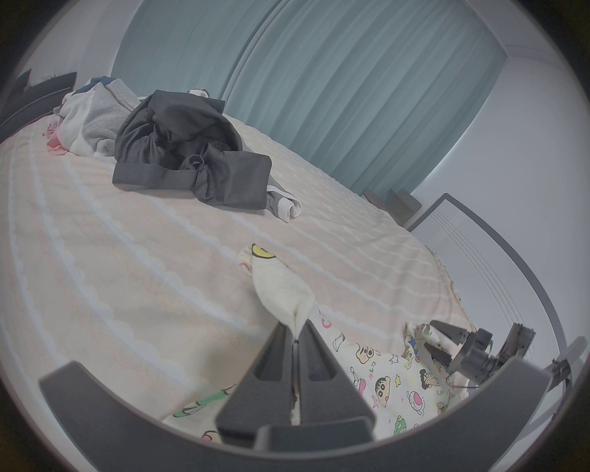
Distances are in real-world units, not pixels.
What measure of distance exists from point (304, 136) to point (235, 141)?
0.979 m

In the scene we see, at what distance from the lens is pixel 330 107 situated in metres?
0.935

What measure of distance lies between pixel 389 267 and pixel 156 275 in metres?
0.545

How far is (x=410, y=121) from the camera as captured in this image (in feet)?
2.995

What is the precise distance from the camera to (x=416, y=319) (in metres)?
0.323

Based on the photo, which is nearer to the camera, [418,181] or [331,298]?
[331,298]

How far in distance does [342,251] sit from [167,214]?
0.369m

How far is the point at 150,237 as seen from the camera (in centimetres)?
16.3

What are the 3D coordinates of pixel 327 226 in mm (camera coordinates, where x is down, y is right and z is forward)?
(-27, 93, 442)

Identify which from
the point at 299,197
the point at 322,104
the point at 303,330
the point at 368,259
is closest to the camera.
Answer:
the point at 303,330

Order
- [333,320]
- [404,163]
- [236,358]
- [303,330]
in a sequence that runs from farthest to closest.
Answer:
1. [404,163]
2. [333,320]
3. [236,358]
4. [303,330]

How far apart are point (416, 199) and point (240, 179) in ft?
4.877

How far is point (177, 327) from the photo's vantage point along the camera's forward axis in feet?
0.403

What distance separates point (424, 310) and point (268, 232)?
0.471 metres

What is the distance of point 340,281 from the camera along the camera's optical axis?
0.308 m

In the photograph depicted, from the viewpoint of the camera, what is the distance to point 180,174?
0.722 ft

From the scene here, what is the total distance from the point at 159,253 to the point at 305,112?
1253 mm

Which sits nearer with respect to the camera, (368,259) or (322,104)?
(368,259)

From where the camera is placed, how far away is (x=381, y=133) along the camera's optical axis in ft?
3.298

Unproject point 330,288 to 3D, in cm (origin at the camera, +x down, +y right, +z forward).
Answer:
(9.5, 6.6, 27.8)

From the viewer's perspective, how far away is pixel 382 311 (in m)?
0.303

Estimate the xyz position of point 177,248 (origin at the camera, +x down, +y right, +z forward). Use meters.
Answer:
(0.016, -0.152, 0.178)

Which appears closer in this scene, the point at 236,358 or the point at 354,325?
the point at 236,358
